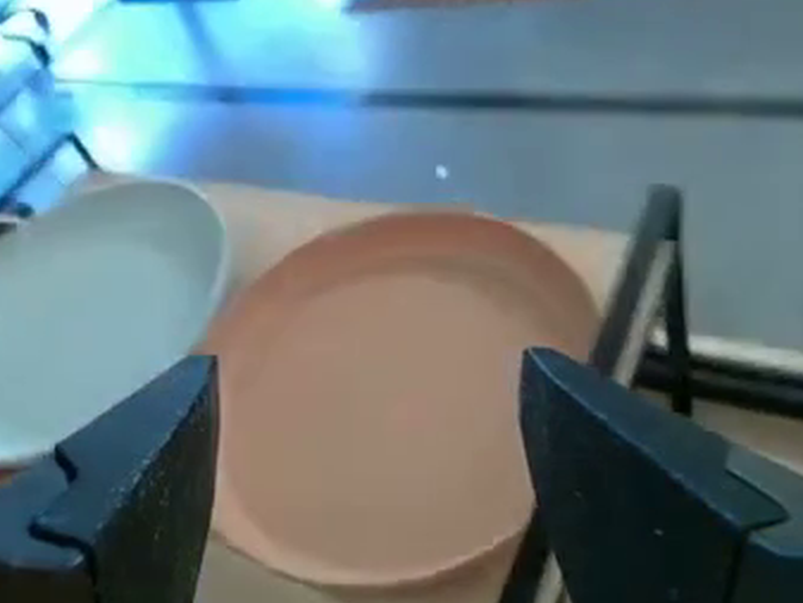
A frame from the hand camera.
Query: Robot self-check: advance 40 cm in gripper direction; still short of the tan plate at (370,342)?
Result: No.
